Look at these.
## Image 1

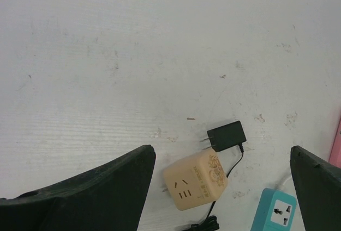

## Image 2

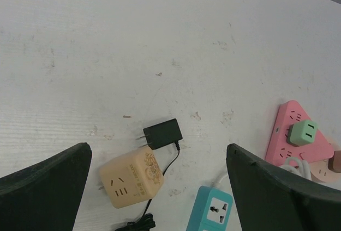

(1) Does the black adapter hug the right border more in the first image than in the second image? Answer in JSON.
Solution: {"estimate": "yes"}
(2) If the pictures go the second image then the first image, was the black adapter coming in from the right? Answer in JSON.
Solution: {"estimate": "no"}
